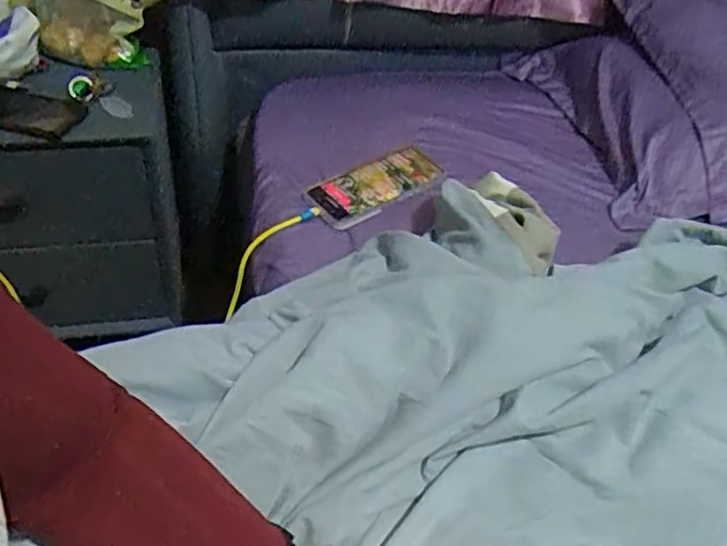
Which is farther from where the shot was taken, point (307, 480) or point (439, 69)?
point (439, 69)

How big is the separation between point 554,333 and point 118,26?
767mm

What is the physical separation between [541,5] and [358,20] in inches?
11.22

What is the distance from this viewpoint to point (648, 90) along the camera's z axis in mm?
964

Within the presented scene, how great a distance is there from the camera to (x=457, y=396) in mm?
529

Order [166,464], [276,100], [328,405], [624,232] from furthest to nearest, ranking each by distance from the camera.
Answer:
[276,100] > [624,232] > [328,405] > [166,464]

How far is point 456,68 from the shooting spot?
3.510 ft

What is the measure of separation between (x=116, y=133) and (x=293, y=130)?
0.796ft

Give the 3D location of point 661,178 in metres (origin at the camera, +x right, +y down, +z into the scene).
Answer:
(0.365, -0.116, 0.817)

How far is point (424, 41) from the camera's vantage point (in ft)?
3.479

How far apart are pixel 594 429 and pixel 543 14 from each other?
0.733 meters

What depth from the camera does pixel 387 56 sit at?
109.0cm

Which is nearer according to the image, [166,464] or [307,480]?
[166,464]

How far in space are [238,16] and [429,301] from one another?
597mm

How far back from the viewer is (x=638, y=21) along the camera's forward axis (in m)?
1.047

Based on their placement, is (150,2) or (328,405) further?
(150,2)

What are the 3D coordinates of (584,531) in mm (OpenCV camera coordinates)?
(165, 192, 498)

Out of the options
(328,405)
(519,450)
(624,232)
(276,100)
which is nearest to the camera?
(328,405)

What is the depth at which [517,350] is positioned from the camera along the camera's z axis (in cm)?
55.0

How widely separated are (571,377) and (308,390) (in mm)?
228

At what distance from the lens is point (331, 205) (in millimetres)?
804

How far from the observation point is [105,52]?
0.987 meters

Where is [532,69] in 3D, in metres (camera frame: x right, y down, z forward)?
(0.260, -0.312, 1.023)
